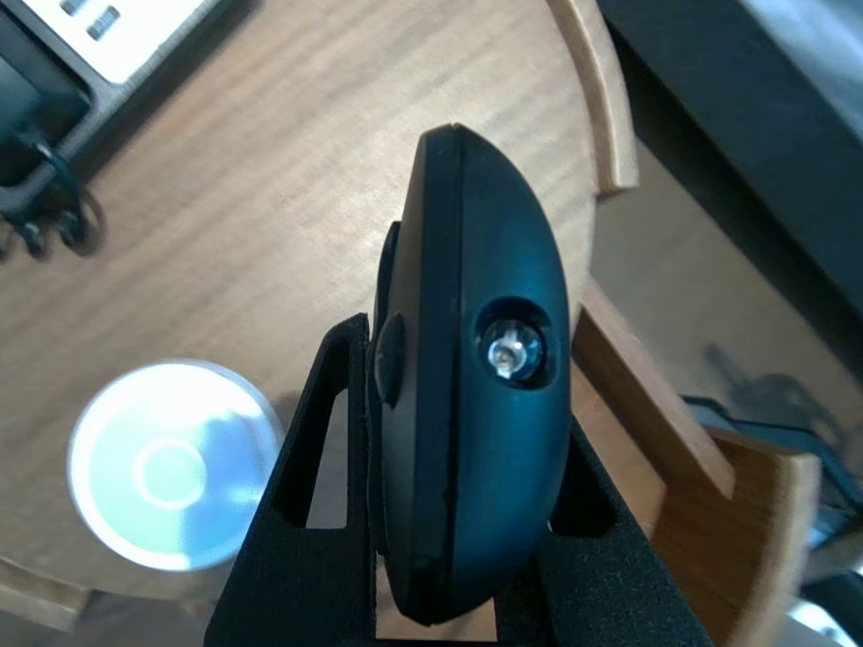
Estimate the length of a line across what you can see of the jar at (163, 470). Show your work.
Physical size ≈ 8.2 cm
Opposite edges: (126, 558), (210, 363)
Size in pixels = √((210 - 126)² + (558 - 363)²) = 212 px
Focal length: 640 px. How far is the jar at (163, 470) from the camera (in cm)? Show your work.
Depth = focal length × physical size / size in pixels = 640 × 8.2 / 212 = 24.8 cm
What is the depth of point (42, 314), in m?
0.297
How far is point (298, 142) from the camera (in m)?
0.302
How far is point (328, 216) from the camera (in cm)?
30.5
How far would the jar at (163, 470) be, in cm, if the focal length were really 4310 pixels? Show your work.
Depth = focal length × physical size / size in pixels = 4310 × 8.2 / 212 = 166.7 cm
